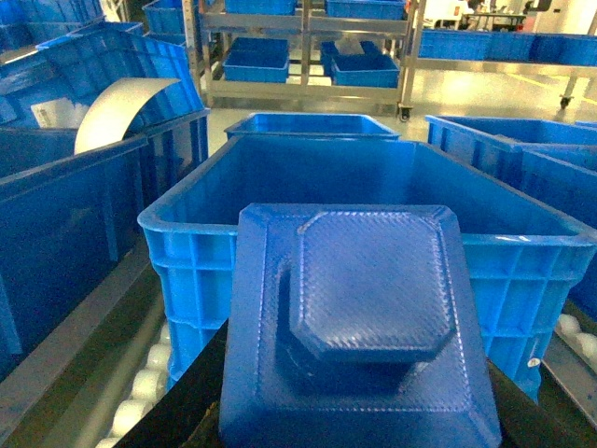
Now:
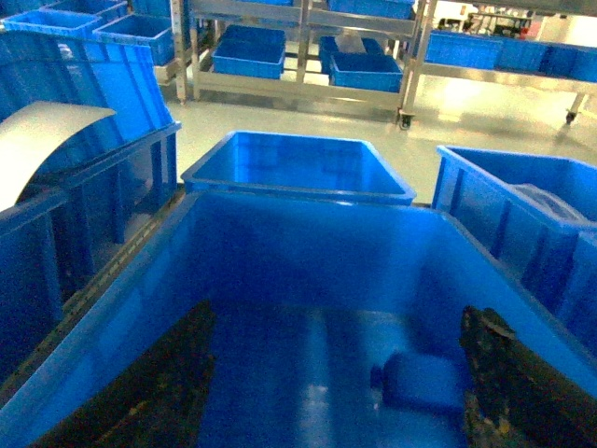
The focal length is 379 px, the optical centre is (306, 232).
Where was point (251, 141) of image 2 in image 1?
[269, 120]
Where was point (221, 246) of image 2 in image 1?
[257, 178]
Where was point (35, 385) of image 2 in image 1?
[185, 181]
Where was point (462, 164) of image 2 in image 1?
[444, 124]
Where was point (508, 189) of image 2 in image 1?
[477, 131]
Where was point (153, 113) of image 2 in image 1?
[190, 98]
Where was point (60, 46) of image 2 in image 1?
[132, 41]
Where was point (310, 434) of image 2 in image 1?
hidden
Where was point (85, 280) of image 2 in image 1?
hidden
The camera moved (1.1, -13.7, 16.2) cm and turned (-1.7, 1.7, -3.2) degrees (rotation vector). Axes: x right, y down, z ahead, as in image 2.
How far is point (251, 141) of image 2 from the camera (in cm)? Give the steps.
In image 1: (269, 120)
Lens distortion: small
With the camera's turn undone = (269, 120) rotated by (1.7, -1.7, 3.2) degrees = (264, 105)
Shift in y = 105 − 141 = -36 px
Pixels from centre = 105 − 232 = -127 px
Depth = (focal length × move down − pixels from centre × move ahead) ÷ shift = (379 × (-13.7) − (-127) × 16.2) ÷ (-36) = (-5192.3 − (-2057.4)) ÷ (-36) = -3134.9 ÷ (-36) = 87.1 cm
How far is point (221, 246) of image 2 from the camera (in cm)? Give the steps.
In image 1: (257, 178)
Lens distortion: small
With the camera's turn undone = (257, 178) rotated by (1.7, -1.7, 3.2) degrees = (249, 163)
Shift in y = 163 − 246 = -83 px
Pixels from centre = 163 − 232 = -69 px
Depth = (focal length × move down − pixels from centre × move ahead) ÷ shift = (379 × (-13.7) − (-69) × 16.2) ÷ (-83) = (-5192.3 − (-1117.8)) ÷ (-83) = -4074.5 ÷ (-83) = 49.1 cm
